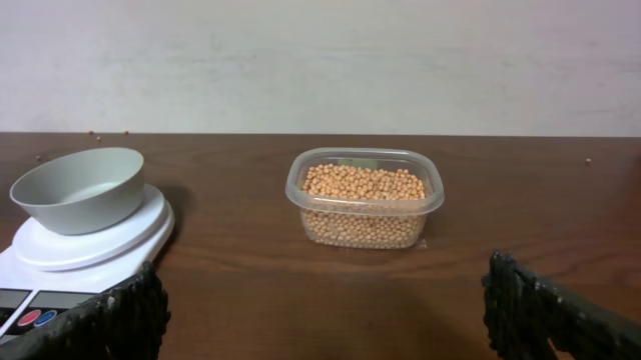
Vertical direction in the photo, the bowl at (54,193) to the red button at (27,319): down.
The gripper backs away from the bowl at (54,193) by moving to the right.
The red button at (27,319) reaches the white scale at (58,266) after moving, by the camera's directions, 0.2 cm to the right, 3.6 cm up and 2.9 cm forward.
